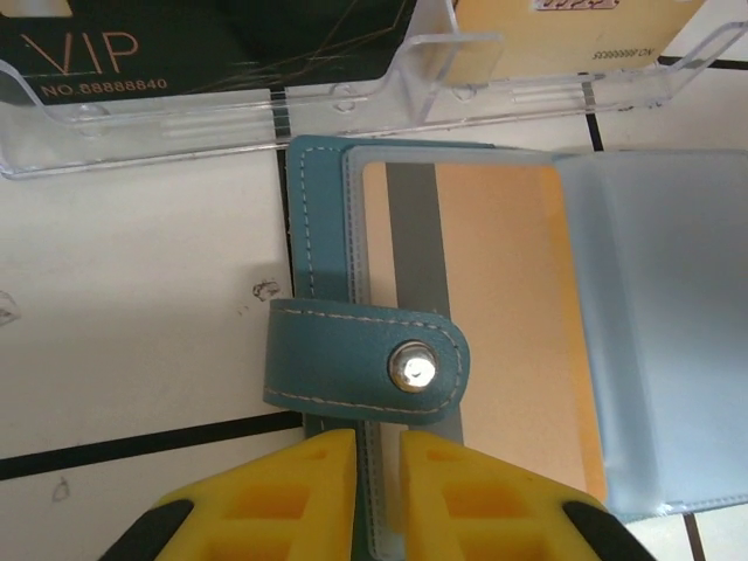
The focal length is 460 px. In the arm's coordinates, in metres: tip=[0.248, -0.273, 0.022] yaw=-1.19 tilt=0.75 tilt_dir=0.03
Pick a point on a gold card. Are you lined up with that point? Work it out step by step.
Gold card: pixel (552, 35)
Spot straight below the gripper: (367, 447)
Offset right in the image ≈ 0.050 m
Offset up in the image ≈ 0.108 m
Image right, in the arm's axes = (cos(yaw), sin(yaw)) = (cos(-1.19), sin(-1.19)) = (0.372, -0.928)
Image up, in the arm's axes = (-sin(yaw), cos(yaw)) = (0.928, 0.372)
Move = offset right · image right + offset up · image up = 0.050 · (0.372, -0.928) + 0.108 · (0.928, 0.372) = (0.119, -0.006) m
Goal = tip + move = (0.248, -0.273) + (0.119, -0.006) = (0.367, -0.279) m
Distance to move = √(0.119² + (-0.006)²) = 0.119 m
Lined up (within 0.02 m)? 0.119 ≥ 0.02, so no
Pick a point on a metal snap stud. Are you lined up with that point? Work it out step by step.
Metal snap stud: pixel (414, 368)
Spot straight below the gripper: (367, 447)
Offset right in the image ≈ 0.003 m
Offset up in the image ≈ 0.016 m
Image right, in the arm's axes = (cos(yaw), sin(yaw)) = (cos(-1.19), sin(-1.19)) = (0.372, -0.928)
Image up, in the arm's axes = (-sin(yaw), cos(yaw)) = (0.928, 0.372)
Move = offset right · image right + offset up · image up = 0.003 · (0.372, -0.928) + 0.016 · (0.928, 0.372) = (0.016, 0.003) m
Goal = tip + move = (0.248, -0.273) + (0.016, 0.003) = (0.264, -0.270) m
Distance to move = √(0.016² + 0.003²) = 0.016 m
Lined up (within 0.02 m)? 0.016 < 0.02, so yes
